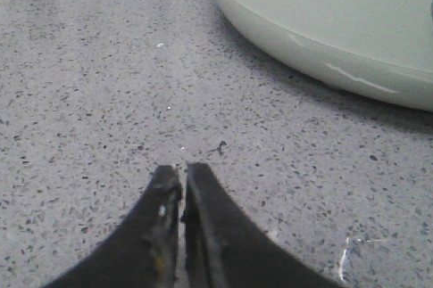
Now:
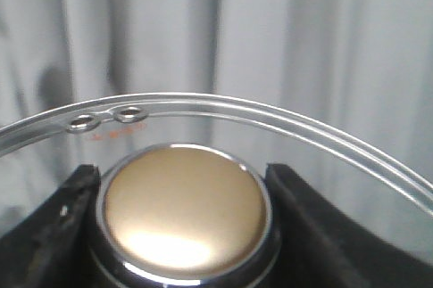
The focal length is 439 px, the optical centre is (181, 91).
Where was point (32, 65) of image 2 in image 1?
out of view
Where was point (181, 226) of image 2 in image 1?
out of view
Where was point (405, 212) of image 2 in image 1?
out of view
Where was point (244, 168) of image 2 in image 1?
moved
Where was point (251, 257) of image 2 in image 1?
moved
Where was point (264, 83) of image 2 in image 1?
out of view
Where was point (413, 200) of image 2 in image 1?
out of view
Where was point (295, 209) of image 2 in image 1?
on the gripper
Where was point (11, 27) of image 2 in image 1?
out of view
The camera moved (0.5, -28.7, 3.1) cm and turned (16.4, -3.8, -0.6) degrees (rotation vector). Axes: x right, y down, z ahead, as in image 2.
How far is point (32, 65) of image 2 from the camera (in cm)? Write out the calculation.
Same point in image 1: out of view, so can't triangulate
Depth by eye ≈ 52.0 cm
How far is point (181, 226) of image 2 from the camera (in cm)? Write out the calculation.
Same point in image 1: out of view, so can't triangulate
Depth by eye ≈ 8.9 cm
